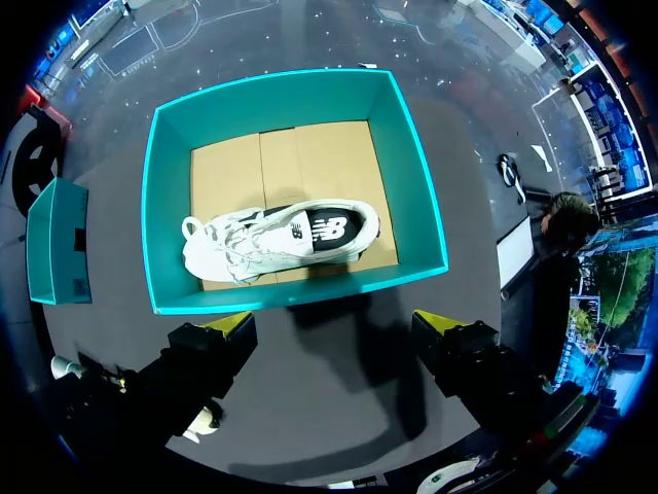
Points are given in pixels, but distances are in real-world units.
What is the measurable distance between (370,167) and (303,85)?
0.616 ft

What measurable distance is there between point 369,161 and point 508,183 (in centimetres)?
171.5

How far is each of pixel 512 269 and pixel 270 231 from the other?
1.608 meters

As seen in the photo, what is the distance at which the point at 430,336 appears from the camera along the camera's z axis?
86mm

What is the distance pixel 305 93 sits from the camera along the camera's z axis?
285mm

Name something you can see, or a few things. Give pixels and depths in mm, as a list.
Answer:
- white shoe (279, 235): 262 mm

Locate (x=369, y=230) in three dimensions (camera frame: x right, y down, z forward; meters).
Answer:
(0.040, -0.008, 0.245)

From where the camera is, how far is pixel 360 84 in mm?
282

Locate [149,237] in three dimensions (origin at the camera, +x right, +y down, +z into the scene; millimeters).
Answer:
(-231, 0, 202)

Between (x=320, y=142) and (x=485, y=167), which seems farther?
(x=485, y=167)

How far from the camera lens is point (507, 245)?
115.4 centimetres

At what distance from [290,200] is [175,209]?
0.196 m

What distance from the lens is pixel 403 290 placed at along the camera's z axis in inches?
14.64

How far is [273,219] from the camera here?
0.257 meters

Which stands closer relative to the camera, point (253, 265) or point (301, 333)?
point (253, 265)

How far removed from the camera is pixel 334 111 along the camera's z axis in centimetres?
34.5

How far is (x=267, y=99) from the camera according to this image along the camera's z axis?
0.915 ft

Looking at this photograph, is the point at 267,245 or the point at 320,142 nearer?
the point at 267,245
